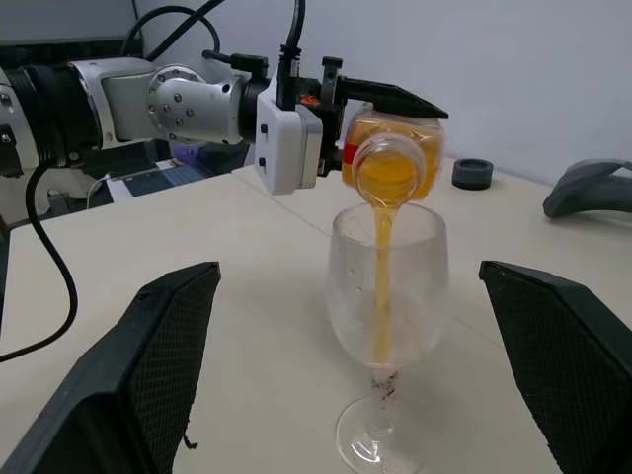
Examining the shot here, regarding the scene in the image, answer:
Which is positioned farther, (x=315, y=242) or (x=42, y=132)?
(x=315, y=242)

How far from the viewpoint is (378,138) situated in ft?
0.70

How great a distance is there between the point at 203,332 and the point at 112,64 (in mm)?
252

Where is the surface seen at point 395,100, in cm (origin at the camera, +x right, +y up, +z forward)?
(5.4, 8.8, 24.3)

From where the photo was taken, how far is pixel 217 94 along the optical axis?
0.26 metres

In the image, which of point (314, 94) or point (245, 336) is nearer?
point (314, 94)

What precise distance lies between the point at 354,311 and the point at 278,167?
0.294 feet

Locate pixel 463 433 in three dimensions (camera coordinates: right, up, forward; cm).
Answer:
(10.8, -13.6, 27.0)

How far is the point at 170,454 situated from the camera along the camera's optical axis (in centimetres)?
6.9

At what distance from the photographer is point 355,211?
21.0 cm

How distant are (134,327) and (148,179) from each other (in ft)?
3.69

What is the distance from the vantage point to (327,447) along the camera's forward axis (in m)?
0.27

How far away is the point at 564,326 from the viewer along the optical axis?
70 millimetres

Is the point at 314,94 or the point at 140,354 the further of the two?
the point at 314,94

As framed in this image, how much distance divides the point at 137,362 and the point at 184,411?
2.0 centimetres

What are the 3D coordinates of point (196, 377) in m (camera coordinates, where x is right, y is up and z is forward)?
(-0.025, -0.030, 0.083)

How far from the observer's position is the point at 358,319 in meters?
0.21

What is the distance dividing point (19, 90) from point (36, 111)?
1.4cm

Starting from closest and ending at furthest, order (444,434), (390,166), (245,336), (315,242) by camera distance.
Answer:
1. (390,166)
2. (444,434)
3. (245,336)
4. (315,242)

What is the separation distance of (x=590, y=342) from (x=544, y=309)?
12mm

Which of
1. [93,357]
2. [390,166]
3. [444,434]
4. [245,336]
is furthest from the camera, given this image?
[245,336]

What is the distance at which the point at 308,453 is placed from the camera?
267 mm

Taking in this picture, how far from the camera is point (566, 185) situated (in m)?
0.48
